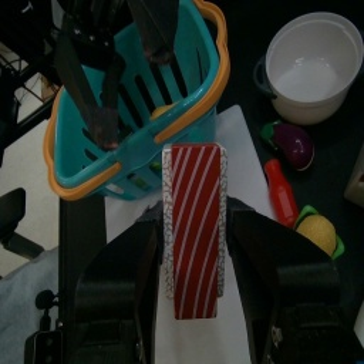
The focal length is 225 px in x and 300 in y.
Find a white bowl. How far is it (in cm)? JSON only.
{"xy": [313, 64], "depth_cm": 35.2}
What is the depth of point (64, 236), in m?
0.45
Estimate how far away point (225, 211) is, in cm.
11.7
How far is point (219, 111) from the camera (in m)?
0.40
